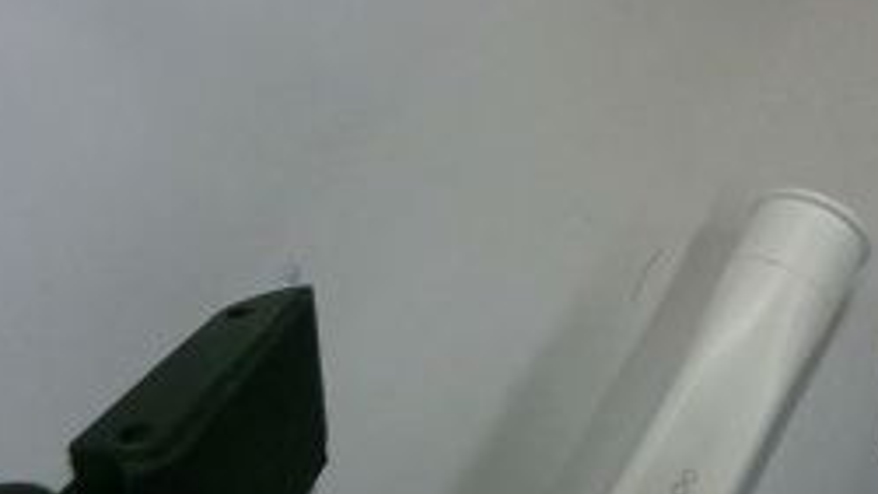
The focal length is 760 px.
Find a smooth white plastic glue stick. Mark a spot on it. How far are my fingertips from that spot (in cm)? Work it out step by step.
Where the fingertips would meet: pixel (613, 324), depth ≈ 11.4 cm
Smooth white plastic glue stick: pixel (799, 257), depth ≈ 15.1 cm
Forward = object depth − fingertip depth = 15.1 − 11.4 = 3.7 cm
Right of the fingertips ≈ 4.0 cm
Down from the fingertips ≈ -1.1 cm
Total distance = √(forward² + right² + down²) = √(3.7² + 4.0² + (-1.1)²) = 5.6 cm
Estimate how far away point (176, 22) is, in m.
0.20
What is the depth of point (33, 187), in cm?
17.3
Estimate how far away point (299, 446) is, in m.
0.09
